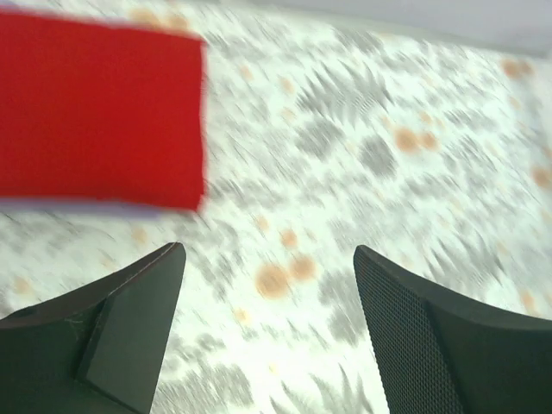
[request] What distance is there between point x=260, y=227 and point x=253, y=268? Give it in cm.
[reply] Close to 5.0 centimeters.
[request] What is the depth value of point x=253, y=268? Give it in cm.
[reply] I'd estimate 39.0 centimeters.
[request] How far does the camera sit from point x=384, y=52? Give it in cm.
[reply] I'd say 52.0 centimeters.
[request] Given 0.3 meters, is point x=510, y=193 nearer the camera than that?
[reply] No.
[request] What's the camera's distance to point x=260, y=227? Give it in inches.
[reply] It's 15.9 inches away.
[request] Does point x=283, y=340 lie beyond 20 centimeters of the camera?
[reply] Yes.
